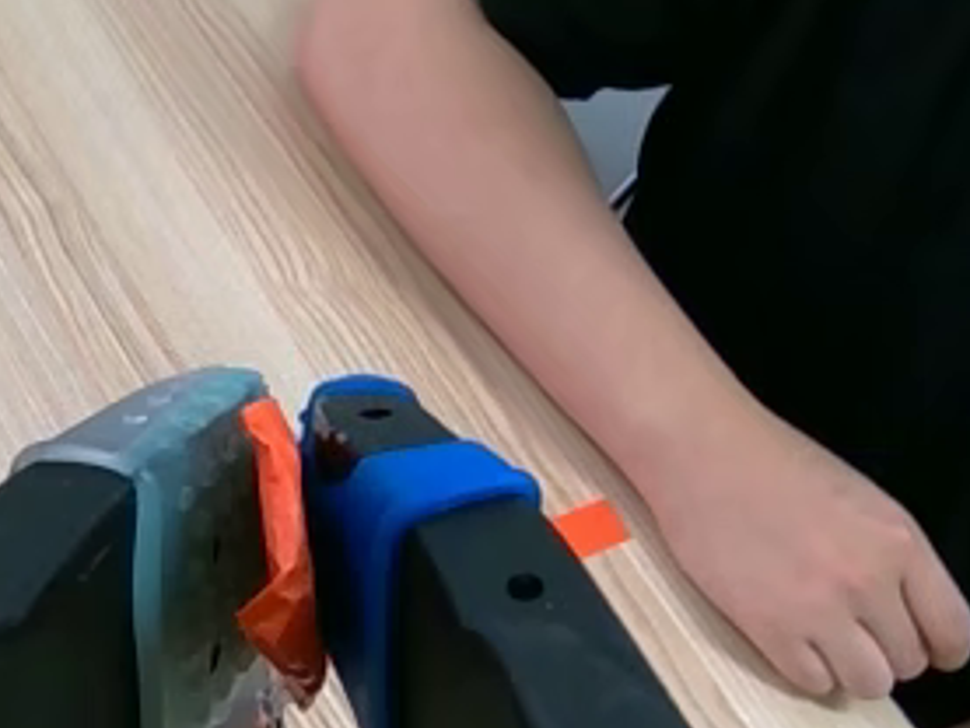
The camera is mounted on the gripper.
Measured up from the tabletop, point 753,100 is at 9.4 cm.
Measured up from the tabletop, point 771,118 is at 9.4 cm.
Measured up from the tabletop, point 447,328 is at 0.0 cm.
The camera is 40.1 cm above the tabletop.
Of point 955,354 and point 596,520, point 955,354 is higher.
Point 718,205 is 4.3 cm above the tabletop.
